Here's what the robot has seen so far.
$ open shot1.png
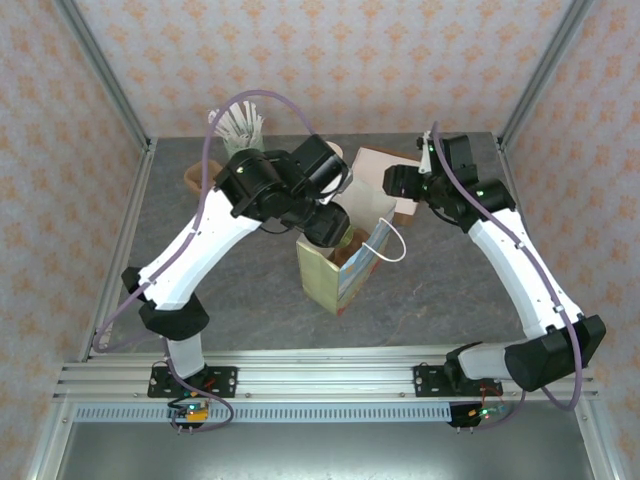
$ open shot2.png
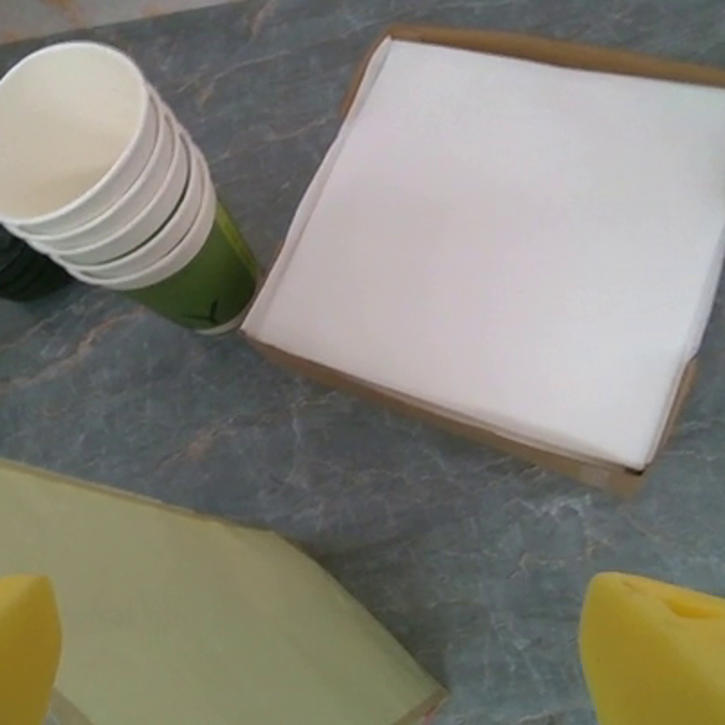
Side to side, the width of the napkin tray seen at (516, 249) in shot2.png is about 0.21 m.
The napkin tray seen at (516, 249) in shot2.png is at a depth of 0.35 m.
